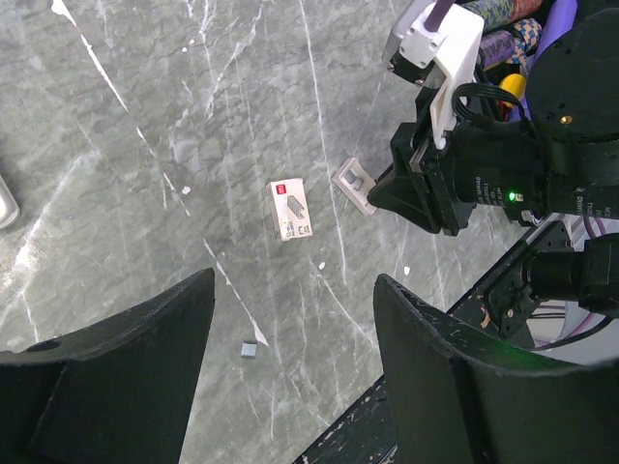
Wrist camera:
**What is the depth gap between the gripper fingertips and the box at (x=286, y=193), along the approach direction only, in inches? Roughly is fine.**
Approx. 6 inches.

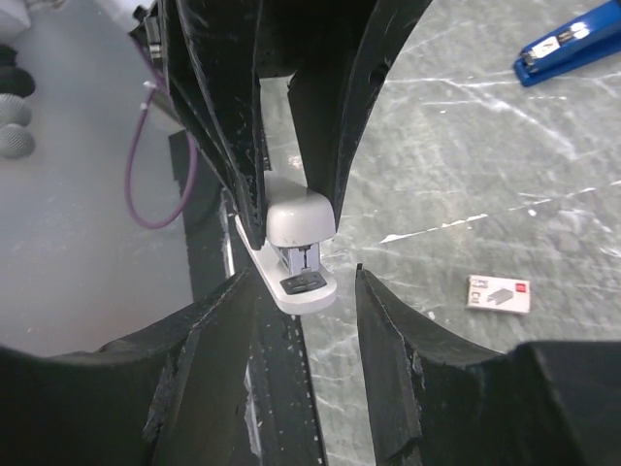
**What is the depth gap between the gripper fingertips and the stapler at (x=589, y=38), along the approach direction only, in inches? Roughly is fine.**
Approx. 12 inches.

